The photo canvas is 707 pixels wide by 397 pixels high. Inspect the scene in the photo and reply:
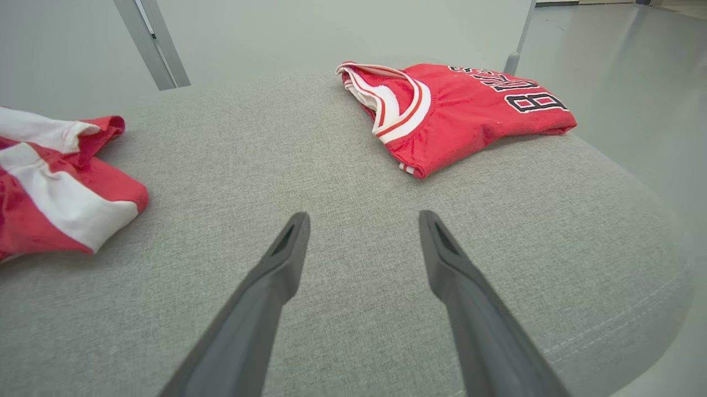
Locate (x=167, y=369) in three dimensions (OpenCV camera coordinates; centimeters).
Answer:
(-9.7, 9.1, 13.9)

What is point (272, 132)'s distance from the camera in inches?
10.74

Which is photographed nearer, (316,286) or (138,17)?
(316,286)

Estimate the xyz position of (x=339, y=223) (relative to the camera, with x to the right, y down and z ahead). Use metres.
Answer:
(-0.009, 0.019, 0.196)

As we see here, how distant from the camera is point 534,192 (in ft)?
0.72

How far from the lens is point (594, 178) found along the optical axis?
0.23 metres

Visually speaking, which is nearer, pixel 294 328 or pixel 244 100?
pixel 294 328

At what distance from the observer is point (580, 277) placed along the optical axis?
175mm

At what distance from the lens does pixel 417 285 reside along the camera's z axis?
0.551 feet

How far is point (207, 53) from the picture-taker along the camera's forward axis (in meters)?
0.64

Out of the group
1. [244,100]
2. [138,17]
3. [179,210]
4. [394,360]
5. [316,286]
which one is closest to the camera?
[394,360]

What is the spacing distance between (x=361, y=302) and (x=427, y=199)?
0.10 m

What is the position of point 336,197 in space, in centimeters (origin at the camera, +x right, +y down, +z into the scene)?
(-1.2, 0.0, 21.1)

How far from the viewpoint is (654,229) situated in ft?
0.67

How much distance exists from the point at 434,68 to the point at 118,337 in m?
0.39

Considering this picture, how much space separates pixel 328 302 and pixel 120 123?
0.922ft

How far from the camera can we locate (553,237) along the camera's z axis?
192mm

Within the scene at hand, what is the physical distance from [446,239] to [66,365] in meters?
0.21

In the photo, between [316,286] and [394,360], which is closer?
[394,360]

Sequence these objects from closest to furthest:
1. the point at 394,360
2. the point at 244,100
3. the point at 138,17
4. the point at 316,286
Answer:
1. the point at 394,360
2. the point at 316,286
3. the point at 244,100
4. the point at 138,17

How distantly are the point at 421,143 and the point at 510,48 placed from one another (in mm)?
880

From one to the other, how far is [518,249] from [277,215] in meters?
0.17

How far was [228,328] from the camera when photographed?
0.203 feet
